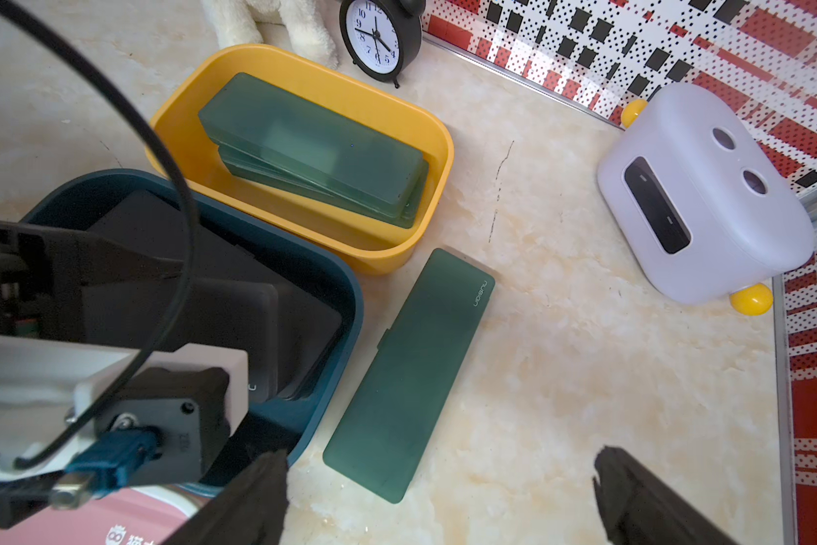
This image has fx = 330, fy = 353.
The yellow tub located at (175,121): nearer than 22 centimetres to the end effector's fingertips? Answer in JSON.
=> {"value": false}
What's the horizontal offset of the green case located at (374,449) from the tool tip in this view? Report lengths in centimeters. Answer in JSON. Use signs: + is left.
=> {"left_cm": 5.1}
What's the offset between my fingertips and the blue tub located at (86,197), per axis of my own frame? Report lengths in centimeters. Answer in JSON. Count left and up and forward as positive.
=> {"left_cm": 28.0, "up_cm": 3.2, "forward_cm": 19.8}
